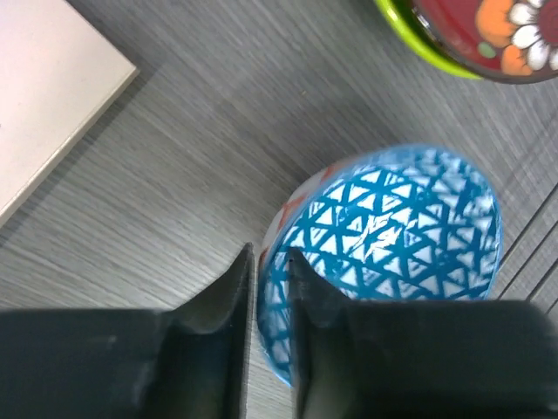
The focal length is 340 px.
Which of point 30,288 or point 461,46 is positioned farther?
point 30,288

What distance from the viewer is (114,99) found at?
12.8cm

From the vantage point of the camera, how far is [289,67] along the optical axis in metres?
0.152

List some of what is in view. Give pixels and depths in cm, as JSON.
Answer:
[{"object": "blue patterned bowl", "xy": [393, 236], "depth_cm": 17.1}]

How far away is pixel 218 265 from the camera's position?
18.1 centimetres

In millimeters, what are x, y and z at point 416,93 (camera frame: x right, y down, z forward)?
(70, -60, 173)

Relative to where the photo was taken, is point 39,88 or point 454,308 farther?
point 39,88

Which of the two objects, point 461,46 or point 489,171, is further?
point 489,171

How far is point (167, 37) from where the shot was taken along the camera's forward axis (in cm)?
13.5

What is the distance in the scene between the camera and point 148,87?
5.50 inches

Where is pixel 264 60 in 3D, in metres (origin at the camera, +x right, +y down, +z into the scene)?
(-0.007, -0.065, 0.148)

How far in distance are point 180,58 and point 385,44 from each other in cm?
9.4

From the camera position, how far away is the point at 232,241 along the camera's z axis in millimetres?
177

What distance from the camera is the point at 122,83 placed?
4.67 inches

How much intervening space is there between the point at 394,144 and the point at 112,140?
0.137 meters

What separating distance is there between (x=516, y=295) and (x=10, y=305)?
0.328 metres

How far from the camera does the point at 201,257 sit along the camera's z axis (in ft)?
0.578

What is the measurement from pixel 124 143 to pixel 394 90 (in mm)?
130
